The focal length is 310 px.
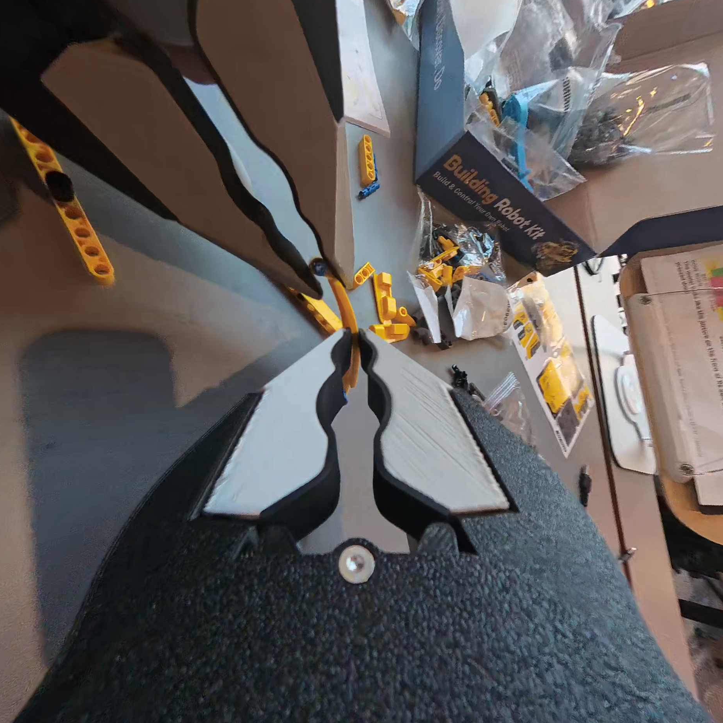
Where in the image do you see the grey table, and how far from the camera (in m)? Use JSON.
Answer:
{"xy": [187, 354], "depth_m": 0.145}

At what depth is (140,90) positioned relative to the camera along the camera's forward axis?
3.24 inches

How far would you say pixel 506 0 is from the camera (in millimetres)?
225

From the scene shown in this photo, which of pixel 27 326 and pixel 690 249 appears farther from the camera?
pixel 690 249

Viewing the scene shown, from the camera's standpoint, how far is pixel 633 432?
0.470 m

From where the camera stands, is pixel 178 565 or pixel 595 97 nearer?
pixel 178 565

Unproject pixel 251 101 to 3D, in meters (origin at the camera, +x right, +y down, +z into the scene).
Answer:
(-0.031, -0.072, 0.087)

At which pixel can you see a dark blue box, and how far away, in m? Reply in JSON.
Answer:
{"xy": [498, 201], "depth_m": 0.287}

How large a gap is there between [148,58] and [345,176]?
0.058 meters

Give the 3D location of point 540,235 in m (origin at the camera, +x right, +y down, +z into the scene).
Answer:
(0.183, -0.130, 0.325)

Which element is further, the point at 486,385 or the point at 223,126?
the point at 486,385

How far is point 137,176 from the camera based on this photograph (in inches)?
3.76

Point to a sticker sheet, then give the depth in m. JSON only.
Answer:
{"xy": [551, 378], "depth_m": 0.359}

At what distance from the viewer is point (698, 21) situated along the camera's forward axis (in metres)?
0.393

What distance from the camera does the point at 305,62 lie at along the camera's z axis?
84 millimetres

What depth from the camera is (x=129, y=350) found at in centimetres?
13.3

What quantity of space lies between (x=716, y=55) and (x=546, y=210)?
365mm

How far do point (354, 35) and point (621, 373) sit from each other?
0.542 metres

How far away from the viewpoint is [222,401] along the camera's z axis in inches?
5.90
